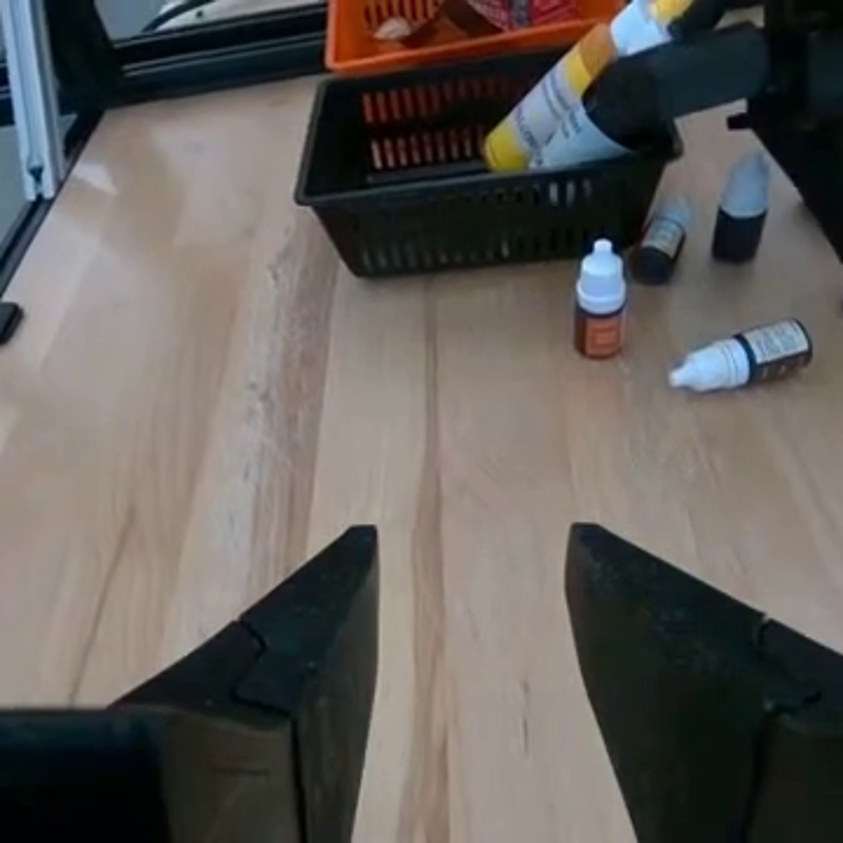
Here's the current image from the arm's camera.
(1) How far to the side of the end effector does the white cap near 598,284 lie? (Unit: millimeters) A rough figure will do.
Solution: I'd say 63mm to the right.
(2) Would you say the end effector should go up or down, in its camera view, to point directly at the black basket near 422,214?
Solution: Shift up, then it points at the black basket near 422,214.
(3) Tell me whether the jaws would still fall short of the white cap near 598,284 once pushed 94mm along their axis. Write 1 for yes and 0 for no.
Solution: 1
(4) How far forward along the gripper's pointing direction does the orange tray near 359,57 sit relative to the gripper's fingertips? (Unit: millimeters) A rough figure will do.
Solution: 374mm from the fingertips.
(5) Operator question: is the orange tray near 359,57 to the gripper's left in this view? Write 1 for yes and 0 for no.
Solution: 1
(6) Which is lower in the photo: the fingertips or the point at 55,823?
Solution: In the photo, the point at 55,823 appears lower than the fingertips.
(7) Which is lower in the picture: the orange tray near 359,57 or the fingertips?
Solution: The fingertips are lower in the picture.
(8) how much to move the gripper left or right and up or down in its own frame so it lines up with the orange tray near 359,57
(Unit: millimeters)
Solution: To center the orange tray near 359,57 on the tool axis, the gripper moves 32mm to the left and 100mm up.
